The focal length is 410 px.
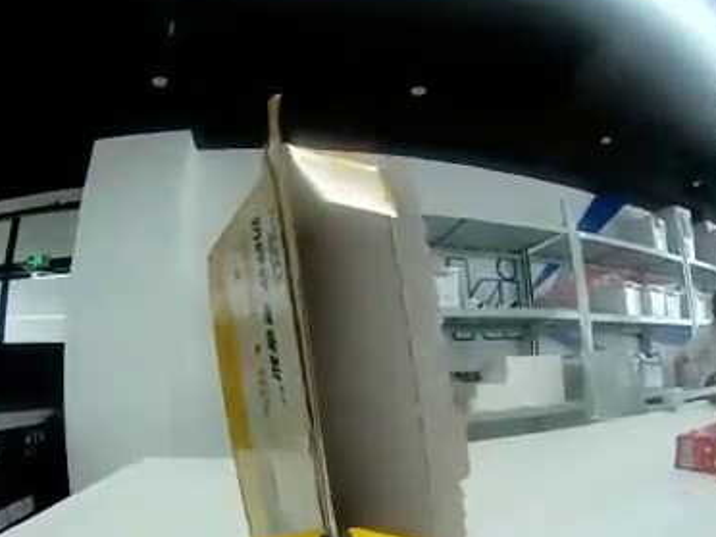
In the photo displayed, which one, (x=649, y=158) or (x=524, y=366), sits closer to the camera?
(x=524, y=366)

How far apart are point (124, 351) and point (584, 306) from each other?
2.708m

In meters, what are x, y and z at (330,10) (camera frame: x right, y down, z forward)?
(-0.135, -1.398, 1.871)

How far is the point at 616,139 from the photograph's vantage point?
2650 millimetres

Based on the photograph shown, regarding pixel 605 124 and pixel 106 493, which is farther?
pixel 605 124

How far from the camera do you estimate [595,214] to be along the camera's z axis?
311.2 cm

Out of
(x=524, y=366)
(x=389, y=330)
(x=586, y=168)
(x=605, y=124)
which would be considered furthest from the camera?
(x=586, y=168)

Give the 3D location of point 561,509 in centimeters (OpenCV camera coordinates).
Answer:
(22.2, 24.5, 34.1)

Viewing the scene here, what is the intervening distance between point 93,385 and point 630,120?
4.037 meters

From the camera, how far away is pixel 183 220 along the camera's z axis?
2.389 m

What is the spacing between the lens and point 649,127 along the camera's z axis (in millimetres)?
2450

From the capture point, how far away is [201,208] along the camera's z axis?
2.439m

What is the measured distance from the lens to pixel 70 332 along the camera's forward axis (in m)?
2.019

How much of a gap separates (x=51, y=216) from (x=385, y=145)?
114.09 inches

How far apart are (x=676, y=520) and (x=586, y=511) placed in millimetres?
107

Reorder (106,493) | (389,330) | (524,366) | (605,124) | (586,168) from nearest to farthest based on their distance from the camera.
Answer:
1. (389,330)
2. (106,493)
3. (524,366)
4. (605,124)
5. (586,168)

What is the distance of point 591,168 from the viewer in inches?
118.44

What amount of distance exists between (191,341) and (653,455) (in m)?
2.227

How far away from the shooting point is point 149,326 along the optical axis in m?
2.147

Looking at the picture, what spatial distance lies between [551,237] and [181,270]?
2.287m

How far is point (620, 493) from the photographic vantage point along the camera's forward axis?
0.349 metres

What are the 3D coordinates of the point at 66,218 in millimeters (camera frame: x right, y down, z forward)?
(-2500, -561, 2891)

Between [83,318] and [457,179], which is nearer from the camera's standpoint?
[83,318]
